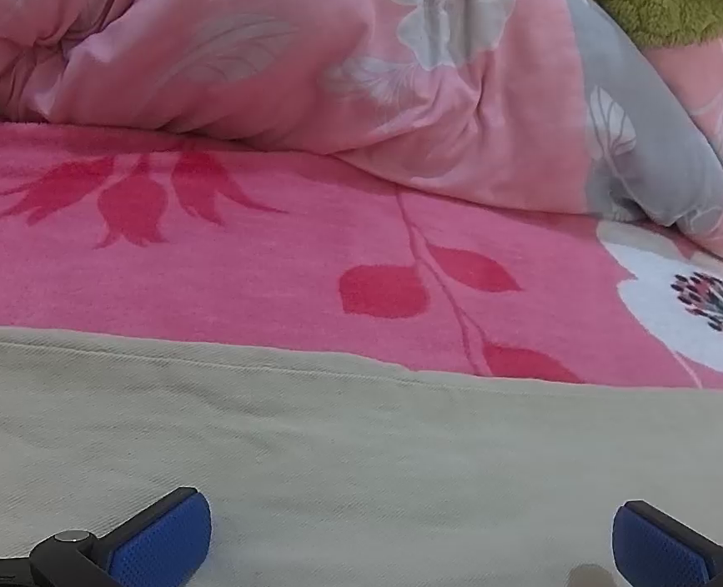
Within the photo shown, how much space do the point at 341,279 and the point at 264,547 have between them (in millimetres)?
162

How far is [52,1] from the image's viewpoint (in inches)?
11.10

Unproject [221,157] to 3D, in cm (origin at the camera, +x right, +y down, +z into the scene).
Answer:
(-8.0, -7.8, 34.7)

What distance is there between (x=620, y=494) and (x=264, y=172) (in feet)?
0.828

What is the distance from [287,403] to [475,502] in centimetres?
6.1

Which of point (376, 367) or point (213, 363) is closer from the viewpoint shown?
point (213, 363)

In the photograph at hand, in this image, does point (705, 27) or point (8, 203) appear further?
point (705, 27)

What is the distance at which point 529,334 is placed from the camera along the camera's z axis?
290mm

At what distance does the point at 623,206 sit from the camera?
0.446 meters

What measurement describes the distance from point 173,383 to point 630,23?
38.3 cm

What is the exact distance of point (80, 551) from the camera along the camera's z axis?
0.297 feet

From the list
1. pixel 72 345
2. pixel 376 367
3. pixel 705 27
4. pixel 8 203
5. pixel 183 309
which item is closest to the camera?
pixel 72 345

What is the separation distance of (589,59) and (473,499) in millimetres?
315

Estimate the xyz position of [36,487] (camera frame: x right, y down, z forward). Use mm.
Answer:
(-77, 43, 127)

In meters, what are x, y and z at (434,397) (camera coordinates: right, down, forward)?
(0.024, 0.034, 0.202)

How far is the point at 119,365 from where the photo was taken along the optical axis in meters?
0.167

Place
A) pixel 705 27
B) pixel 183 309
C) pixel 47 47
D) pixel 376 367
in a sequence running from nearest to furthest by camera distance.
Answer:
pixel 376 367, pixel 183 309, pixel 47 47, pixel 705 27

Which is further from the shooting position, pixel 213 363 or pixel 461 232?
pixel 461 232

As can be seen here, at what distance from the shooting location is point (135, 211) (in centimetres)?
28.5

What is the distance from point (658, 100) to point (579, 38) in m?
0.078

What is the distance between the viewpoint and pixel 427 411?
0.639ft

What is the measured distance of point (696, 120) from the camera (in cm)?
40.9

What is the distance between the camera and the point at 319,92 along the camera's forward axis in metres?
0.343
